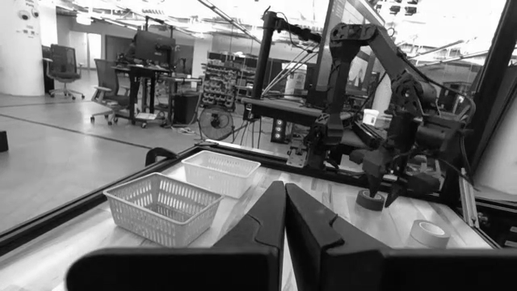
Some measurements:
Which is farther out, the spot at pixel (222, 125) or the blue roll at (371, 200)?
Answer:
the spot at pixel (222, 125)
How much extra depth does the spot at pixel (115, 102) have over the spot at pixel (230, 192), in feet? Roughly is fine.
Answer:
11 ft
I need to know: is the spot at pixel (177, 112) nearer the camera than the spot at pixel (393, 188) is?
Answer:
no
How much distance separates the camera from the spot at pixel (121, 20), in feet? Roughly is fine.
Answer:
15 ft
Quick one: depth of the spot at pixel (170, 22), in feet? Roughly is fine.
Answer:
15 ft
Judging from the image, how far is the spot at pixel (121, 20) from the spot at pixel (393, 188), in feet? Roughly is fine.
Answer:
18 ft
